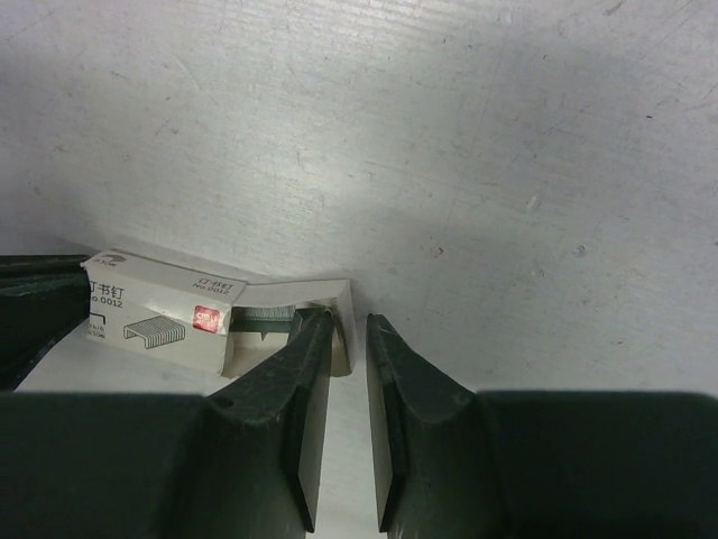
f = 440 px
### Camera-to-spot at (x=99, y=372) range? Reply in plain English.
I'd estimate 0.186m.

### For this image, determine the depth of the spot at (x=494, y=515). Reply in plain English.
It's 0.029m away.

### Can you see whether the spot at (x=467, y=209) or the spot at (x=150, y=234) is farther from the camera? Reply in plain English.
The spot at (x=150, y=234) is deeper.

